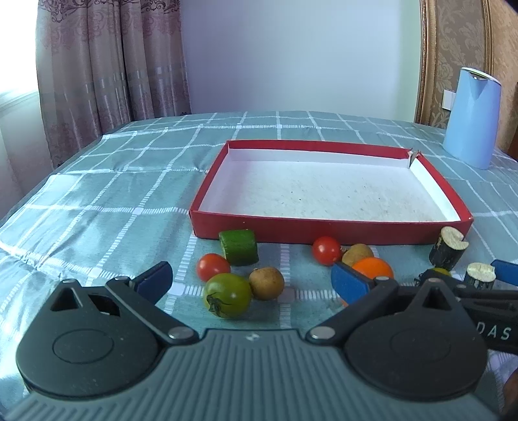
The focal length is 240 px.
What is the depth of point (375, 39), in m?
0.796
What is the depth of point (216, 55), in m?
1.087
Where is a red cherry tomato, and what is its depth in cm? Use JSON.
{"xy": [211, 265], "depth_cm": 18.4}
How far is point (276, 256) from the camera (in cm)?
21.5
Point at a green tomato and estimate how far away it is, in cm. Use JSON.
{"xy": [227, 294], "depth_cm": 15.3}
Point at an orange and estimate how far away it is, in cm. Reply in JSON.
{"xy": [371, 266], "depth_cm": 14.9}
